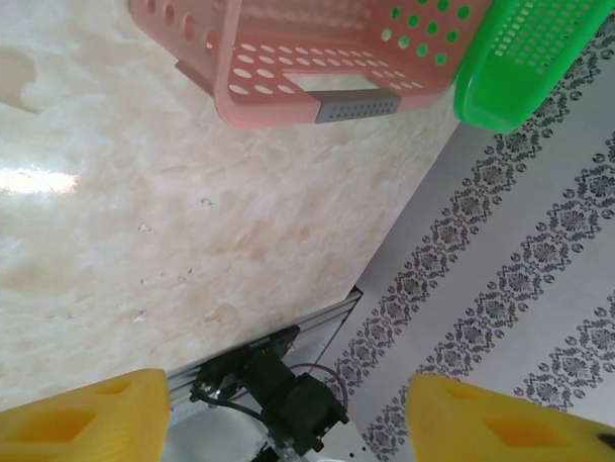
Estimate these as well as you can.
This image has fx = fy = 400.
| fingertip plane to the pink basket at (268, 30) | 0.205 meters |
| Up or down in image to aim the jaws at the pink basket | up |
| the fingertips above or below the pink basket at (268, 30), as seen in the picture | below |
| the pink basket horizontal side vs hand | left |
